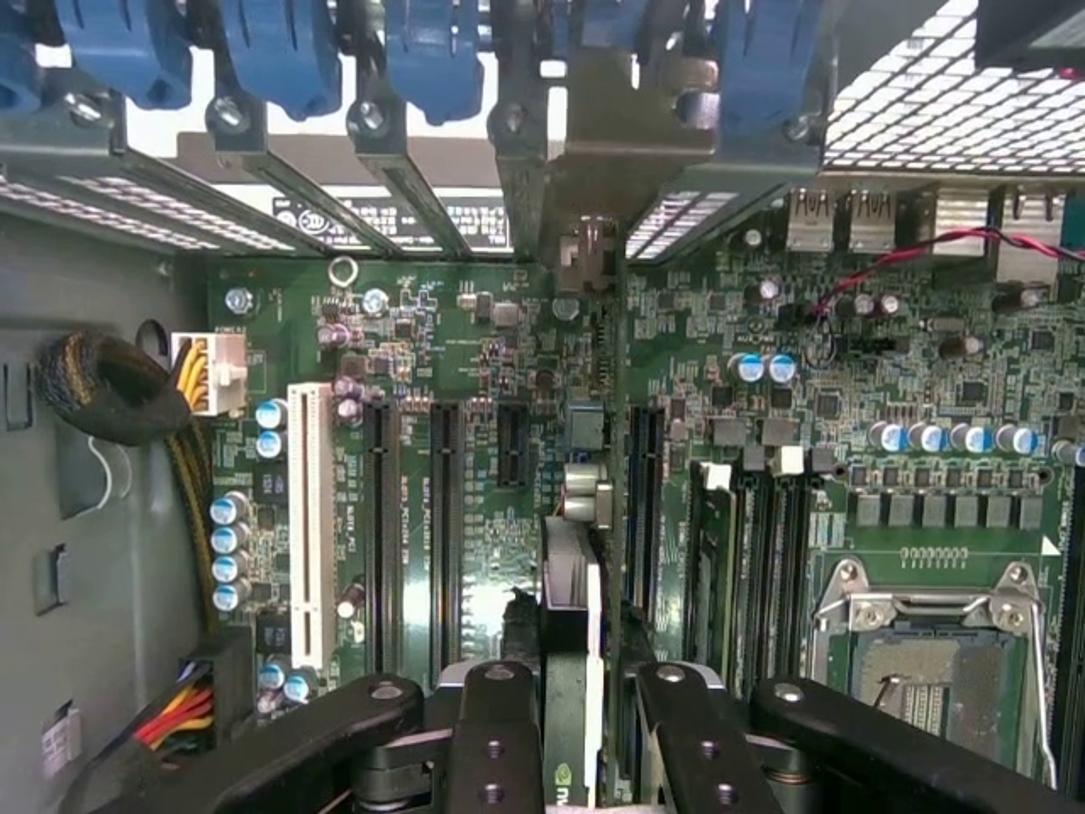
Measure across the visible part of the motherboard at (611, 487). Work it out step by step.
Actual size ~ 27.3 cm
Opposite edges: (216, 455), (1068, 524)
Size in pixels = sqrt((1068 - 216)**2 + (524 - 455)**2) = 855 px
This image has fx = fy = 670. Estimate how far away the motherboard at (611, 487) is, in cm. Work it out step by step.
Distance from the camera = focal length * actual size / size in pixels = 670 * 27.3 / 855 = 21.4 cm
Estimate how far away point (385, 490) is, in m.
0.209
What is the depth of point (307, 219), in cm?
15.6
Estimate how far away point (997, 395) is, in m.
0.209
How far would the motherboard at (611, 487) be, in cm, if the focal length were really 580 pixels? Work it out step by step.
Distance from the camera = focal length * actual size / size in pixels = 580 * 27.3 / 855 = 18.5 cm
